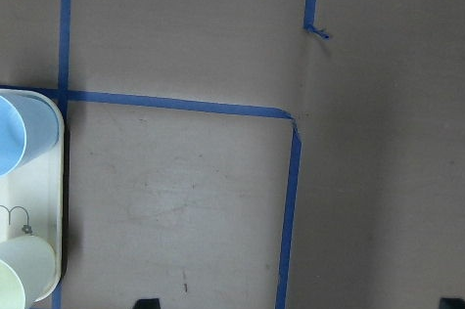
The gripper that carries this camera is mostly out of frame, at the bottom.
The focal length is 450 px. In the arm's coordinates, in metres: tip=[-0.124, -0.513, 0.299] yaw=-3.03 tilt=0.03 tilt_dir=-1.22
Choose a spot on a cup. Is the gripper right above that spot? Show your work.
Cup: pixel (2, 279)
Spot straight below the gripper: (285, 175)
Error right in the picture ≈ -0.294 m
Error up in the picture ≈ -0.101 m
Picture right, in the arm's axes = (cos(yaw), sin(yaw)) = (cos(-3.03), sin(-3.03)) = (-0.994, -0.111)
Picture up, in the arm's axes = (-sin(yaw), cos(yaw)) = (0.111, -0.994)
Move = error right × picture right + error up × picture up = -0.294 × (-0.994, -0.111) + (-0.101) × (0.111, -0.994) = (0.281, 0.133) m
Target = tip + move = (-0.124, -0.513) + (0.281, 0.133) = (0.157, -0.380) m
Distance to move = √(0.281² + 0.133²) = 0.311 m
Lined up (within 0.02 m)? 0.311 ≥ 0.02, so no
